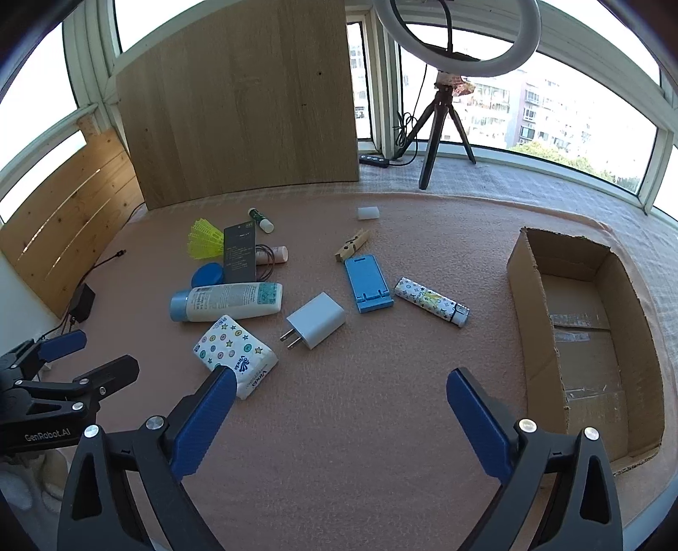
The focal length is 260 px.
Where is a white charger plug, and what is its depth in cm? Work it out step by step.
Pixel: (315, 319)
Edges: (299, 309), (324, 339)
Size in the image = √((324 - 299)² + (339 - 309)²) = 39 px
Actual size ≈ 3.8 cm
Distance = focal length × actual size / size in the image = 260 × 3.8 / 39 = 25.3 cm
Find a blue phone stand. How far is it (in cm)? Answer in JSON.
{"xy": [366, 281], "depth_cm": 28.6}
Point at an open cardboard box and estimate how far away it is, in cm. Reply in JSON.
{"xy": [534, 305], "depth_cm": 19.3}
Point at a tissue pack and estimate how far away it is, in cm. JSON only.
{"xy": [235, 354], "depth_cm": 22.1}
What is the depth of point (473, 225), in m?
0.332
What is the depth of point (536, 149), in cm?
43.6
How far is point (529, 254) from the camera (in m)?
0.206
